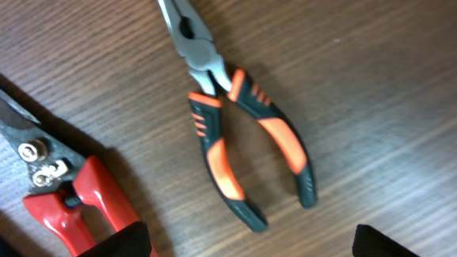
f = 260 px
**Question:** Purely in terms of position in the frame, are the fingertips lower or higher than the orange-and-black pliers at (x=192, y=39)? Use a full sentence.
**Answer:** In the frame, the fingertips appear lower than the orange-and-black pliers at (x=192, y=39).

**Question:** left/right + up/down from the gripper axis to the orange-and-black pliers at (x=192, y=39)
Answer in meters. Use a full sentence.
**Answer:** Aligning the claw with the orange-and-black pliers at (x=192, y=39) in the gripper's own frame takes 0.03 meters left and 0.06 meters up.

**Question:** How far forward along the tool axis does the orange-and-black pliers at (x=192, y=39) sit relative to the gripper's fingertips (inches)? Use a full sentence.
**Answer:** The remaining forward travel before the fingers are even with the orange-and-black pliers at (x=192, y=39) is 3 inches.

